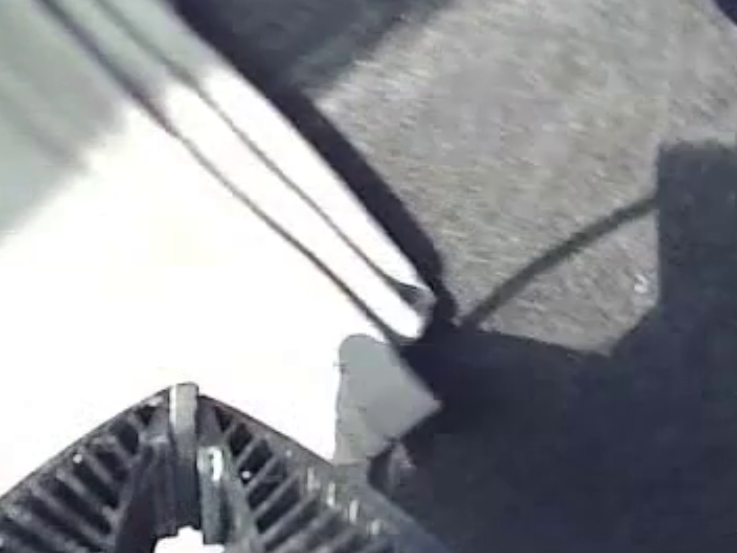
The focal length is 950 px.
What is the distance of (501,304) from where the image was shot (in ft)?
0.67

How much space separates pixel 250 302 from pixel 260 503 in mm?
87

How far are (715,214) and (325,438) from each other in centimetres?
9.3

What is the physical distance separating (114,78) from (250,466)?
0.305 feet

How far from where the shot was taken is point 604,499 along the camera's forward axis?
0.721 feet

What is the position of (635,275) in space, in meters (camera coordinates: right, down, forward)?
(0.055, 0.000, 0.206)

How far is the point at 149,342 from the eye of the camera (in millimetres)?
195

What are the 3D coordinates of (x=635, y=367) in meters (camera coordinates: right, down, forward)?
(0.057, 0.020, 0.212)

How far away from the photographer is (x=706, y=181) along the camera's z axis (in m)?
0.20

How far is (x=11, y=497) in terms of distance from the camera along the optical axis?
101 mm

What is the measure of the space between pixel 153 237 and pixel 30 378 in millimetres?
41

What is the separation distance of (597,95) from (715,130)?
0.03 meters

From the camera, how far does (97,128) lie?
181 mm

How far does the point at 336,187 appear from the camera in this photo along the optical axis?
191 millimetres

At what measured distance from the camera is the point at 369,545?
0.10m

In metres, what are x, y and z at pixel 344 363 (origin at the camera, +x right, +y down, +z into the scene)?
(-0.005, 0.018, 0.202)

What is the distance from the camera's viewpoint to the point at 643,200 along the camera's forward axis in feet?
0.66

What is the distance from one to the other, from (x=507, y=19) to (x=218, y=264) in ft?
0.24
